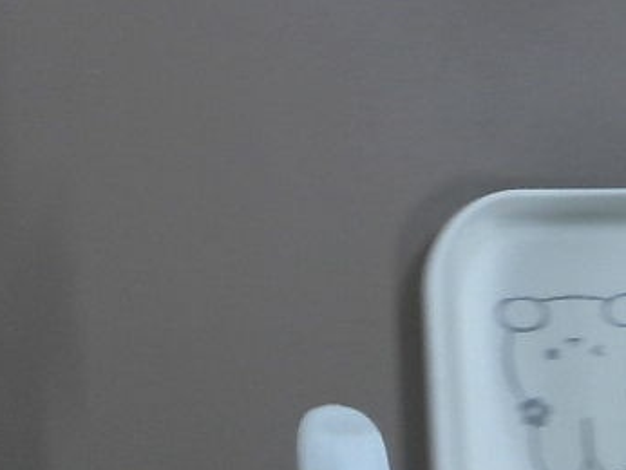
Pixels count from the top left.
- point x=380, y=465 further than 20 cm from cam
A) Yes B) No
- B
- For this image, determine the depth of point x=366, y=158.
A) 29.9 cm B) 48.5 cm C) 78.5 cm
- A
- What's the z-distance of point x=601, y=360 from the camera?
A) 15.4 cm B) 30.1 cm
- B
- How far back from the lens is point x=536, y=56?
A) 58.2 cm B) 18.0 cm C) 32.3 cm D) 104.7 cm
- C
